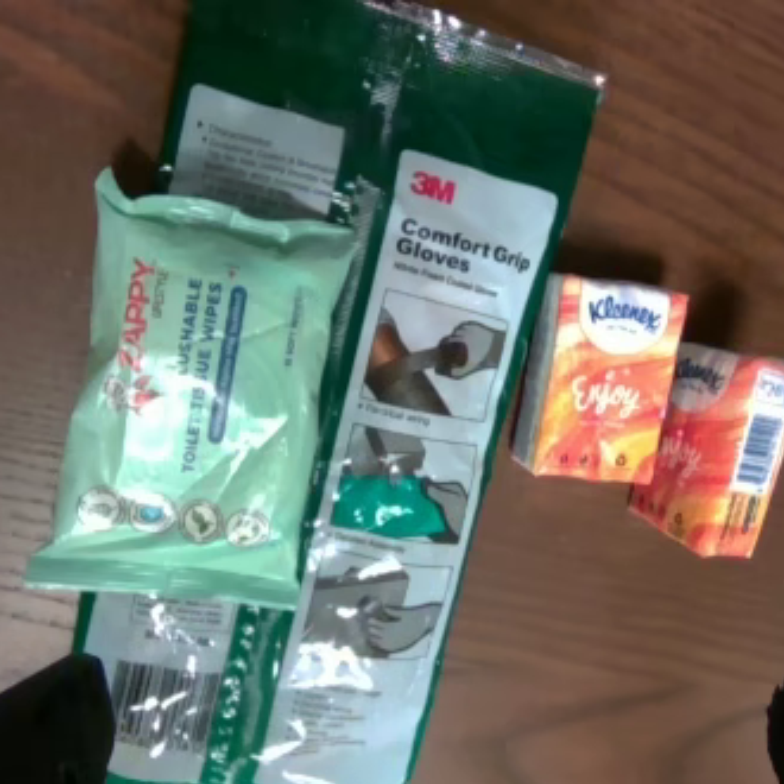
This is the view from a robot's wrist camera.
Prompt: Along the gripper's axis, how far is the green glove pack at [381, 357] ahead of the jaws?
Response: 17.9 cm

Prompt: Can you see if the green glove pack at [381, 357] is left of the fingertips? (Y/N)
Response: Y

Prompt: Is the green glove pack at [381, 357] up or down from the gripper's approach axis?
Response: down

